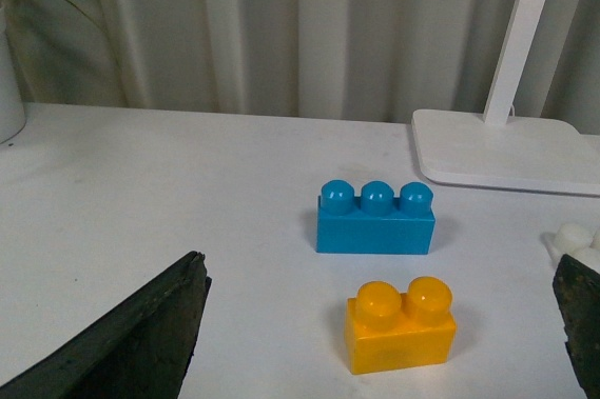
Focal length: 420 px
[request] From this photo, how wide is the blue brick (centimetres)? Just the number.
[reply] 6.2
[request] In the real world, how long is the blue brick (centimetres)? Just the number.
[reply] 9.5
